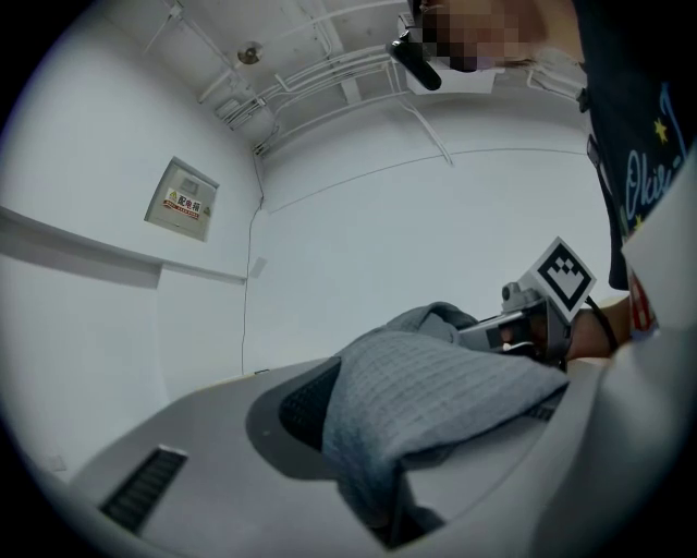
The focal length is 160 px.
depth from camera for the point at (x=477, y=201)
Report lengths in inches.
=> 34.6 inches.
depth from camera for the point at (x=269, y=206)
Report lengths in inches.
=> 58.5 inches.
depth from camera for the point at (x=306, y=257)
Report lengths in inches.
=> 48.3 inches.
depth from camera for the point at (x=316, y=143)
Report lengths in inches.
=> 56.9 inches.
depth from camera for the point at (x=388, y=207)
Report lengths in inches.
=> 42.7 inches.
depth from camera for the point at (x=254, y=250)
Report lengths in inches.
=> 52.2 inches.
